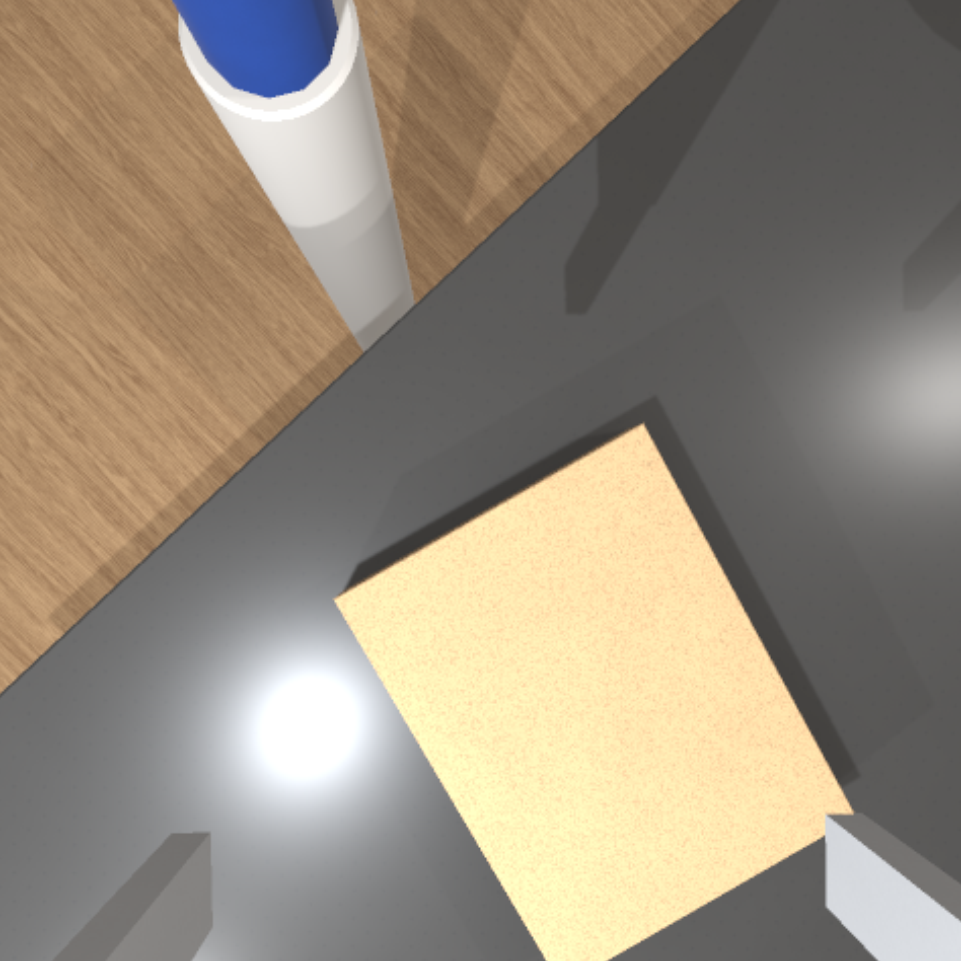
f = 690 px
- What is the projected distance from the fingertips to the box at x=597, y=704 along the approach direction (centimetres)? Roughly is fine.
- Something like 23 centimetres.
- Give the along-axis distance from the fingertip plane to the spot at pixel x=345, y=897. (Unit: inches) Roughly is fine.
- Something like 11 inches.
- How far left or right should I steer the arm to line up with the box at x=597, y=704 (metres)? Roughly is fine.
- Around 0.06 metres right.
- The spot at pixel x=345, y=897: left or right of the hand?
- For the spot at pixel x=345, y=897, it's left.
